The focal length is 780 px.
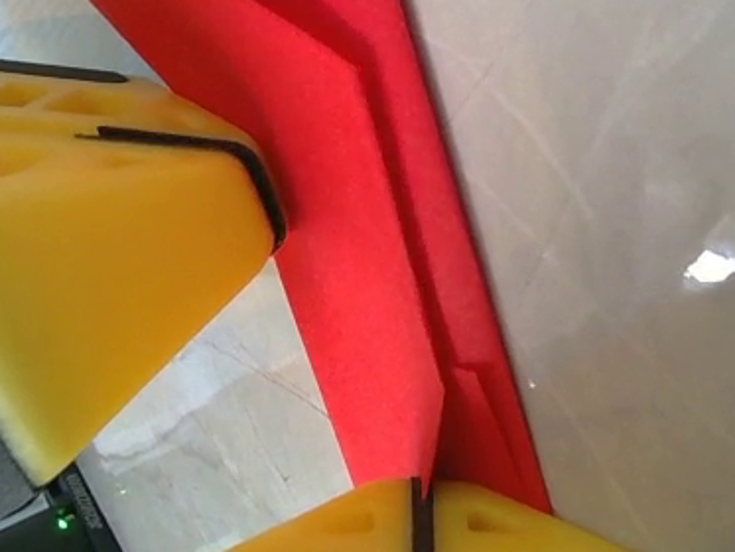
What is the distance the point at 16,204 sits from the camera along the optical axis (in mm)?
82

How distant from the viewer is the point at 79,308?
0.088 m

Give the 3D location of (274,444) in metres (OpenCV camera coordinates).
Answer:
(-0.017, 0.032, 0.149)

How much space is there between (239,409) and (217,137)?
0.250 feet

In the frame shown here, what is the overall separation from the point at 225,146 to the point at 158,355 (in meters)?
0.027

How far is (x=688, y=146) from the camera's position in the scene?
52 millimetres

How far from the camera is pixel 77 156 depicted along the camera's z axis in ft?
0.300

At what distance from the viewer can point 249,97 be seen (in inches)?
3.80

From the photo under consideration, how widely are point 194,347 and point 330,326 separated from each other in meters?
0.077

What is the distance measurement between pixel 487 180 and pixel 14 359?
0.176 ft

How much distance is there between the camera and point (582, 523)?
0.077 meters

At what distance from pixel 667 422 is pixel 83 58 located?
15.4 centimetres

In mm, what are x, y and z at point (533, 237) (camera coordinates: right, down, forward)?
(15, -3, 69)

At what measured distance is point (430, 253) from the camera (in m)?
0.080

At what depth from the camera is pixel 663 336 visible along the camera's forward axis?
6.0 cm

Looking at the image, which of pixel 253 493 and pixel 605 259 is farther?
pixel 253 493

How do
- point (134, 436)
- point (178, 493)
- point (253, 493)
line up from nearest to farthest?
point (253, 493), point (178, 493), point (134, 436)

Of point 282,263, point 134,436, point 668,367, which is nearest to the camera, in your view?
point 668,367

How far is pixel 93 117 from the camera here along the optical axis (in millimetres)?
105

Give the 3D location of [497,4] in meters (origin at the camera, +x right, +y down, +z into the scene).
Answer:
(0.011, -0.023, 0.063)

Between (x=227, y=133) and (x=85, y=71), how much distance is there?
3.8 centimetres

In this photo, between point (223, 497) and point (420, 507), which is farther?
point (223, 497)

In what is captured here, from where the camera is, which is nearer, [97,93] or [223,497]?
[97,93]
